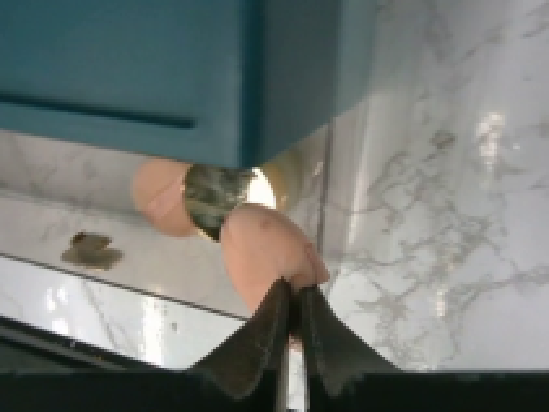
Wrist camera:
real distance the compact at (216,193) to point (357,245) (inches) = 3.8
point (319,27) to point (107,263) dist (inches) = 8.7
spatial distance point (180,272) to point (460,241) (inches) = 7.9
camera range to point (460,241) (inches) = 10.0
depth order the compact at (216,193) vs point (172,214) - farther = point (172,214)
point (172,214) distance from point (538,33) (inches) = 8.9
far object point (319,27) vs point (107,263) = point (107,263)
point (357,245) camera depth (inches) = 11.0
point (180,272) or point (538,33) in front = point (538,33)
